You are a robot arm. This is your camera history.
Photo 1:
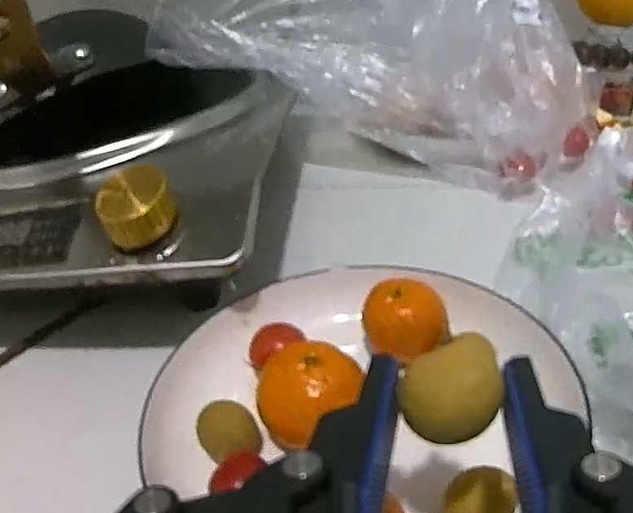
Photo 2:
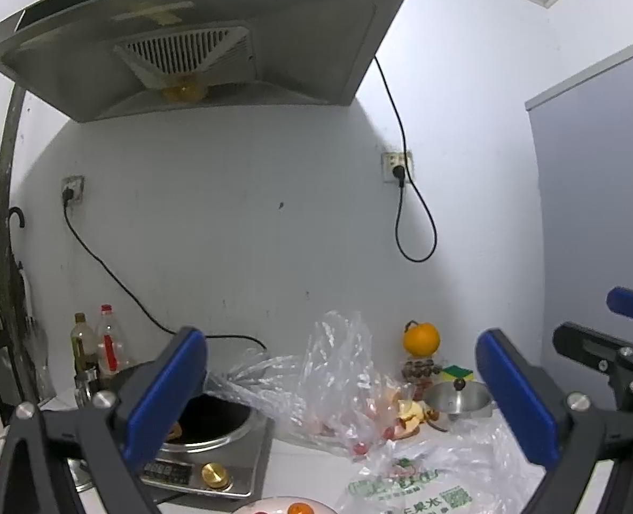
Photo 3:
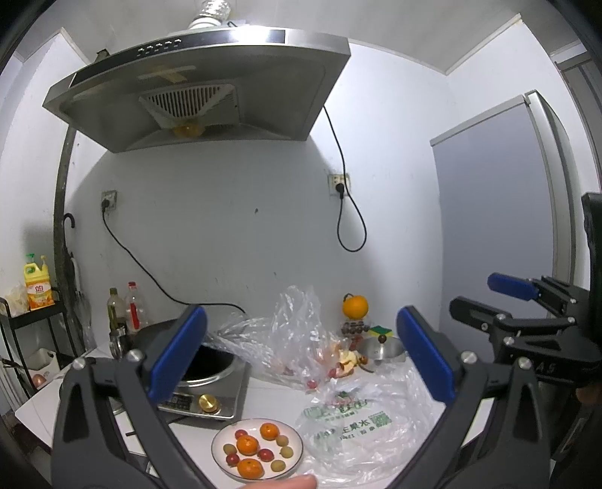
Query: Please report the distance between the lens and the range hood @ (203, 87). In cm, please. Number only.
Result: 53.7
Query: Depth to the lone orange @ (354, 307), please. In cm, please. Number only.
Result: 78.6
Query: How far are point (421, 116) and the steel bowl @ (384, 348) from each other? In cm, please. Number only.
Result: 116.7
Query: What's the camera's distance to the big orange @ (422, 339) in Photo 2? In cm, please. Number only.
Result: 78.0
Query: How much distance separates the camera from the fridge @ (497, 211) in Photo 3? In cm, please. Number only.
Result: 50.6
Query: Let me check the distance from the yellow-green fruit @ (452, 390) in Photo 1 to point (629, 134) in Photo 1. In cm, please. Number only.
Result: 27.9
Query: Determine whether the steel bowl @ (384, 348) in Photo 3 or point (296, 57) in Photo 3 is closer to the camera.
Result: point (296, 57) in Photo 3
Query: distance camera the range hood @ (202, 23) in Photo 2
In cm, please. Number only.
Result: 51.9
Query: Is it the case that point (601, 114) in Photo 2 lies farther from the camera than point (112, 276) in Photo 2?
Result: No.
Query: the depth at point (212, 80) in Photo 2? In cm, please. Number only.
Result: 71.2
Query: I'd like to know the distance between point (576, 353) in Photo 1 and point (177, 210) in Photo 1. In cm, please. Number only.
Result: 21.2
